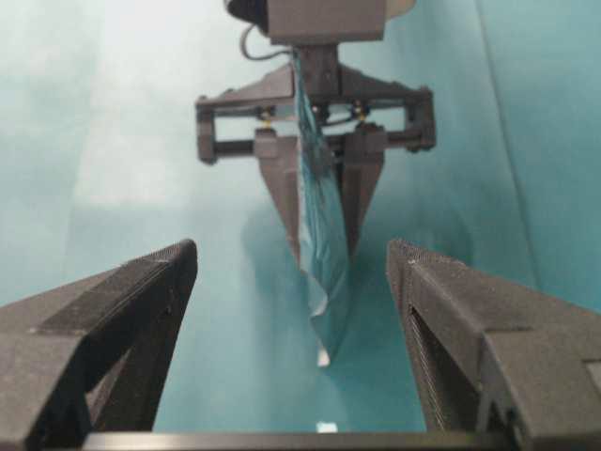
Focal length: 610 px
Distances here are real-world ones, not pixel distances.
Quick check: how far is pixel (581,127) from pixel (553,260)? Round it. Say it as you would aloud.
=> twelve centimetres
Estimate depth: pixel (322,84). Round it. Say it as you would aloud.
=> thirty-seven centimetres
Is the camera more than 61 centimetres away from pixel (470,166)?
=> nope
Range to pixel (190,388)? Round it. Say it as you would aloud.
=> thirty-nine centimetres
How far away does pixel (413,127) sit from the point where this was shot? Round it. Say it as you would aloud.
=> forty centimetres
Depth reading at pixel (594,131)? Round it. Say it as you would aloud.
=> forty-eight centimetres
